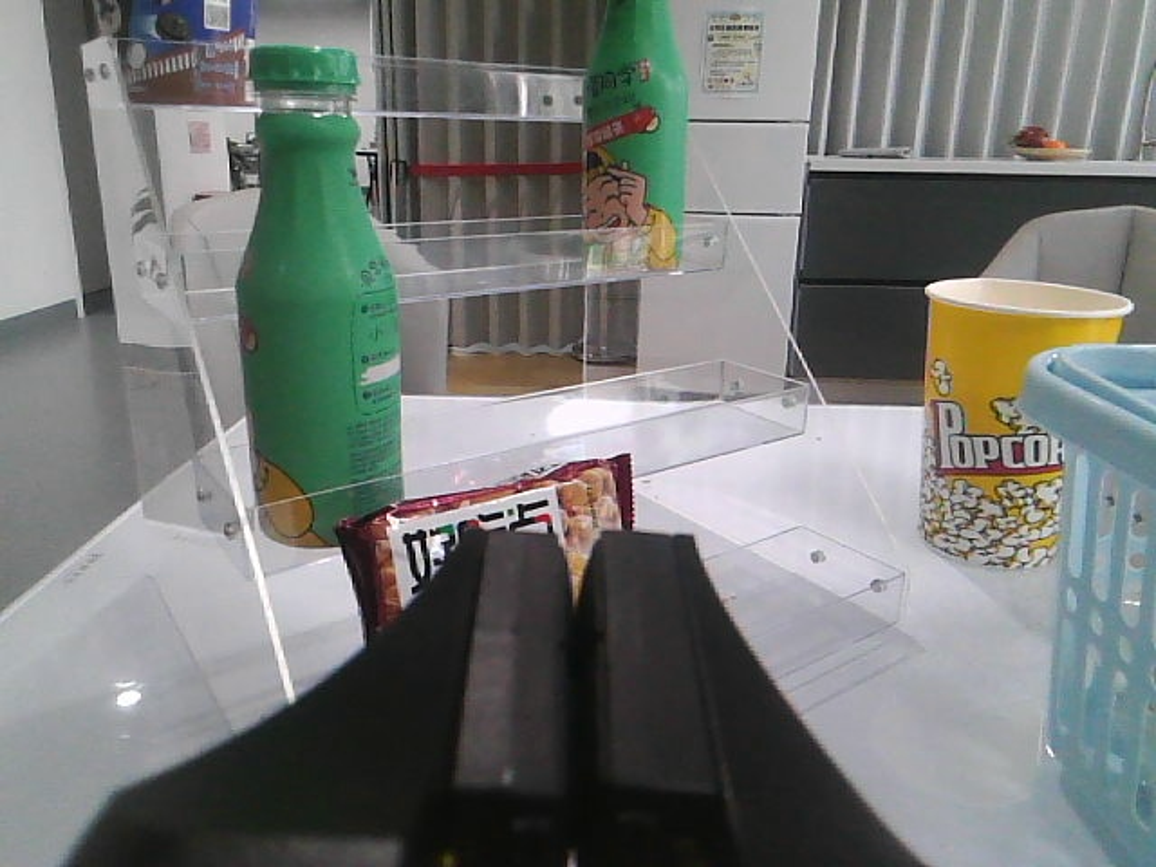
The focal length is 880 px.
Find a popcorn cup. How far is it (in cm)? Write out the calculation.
Location: (994, 468)
Edge pixels: (1011, 568), (1030, 282)
Size in the image = sqrt((1030 - 1011)**2 + (568 - 282)**2) = 287 px
Real size ~ 19.7 cm
Depth = focal length * real size / size in the image = 880 * 19.7 / 287 = 60.4 cm
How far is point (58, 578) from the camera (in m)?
0.560
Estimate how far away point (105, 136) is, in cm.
44.8
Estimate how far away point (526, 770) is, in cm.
7.0
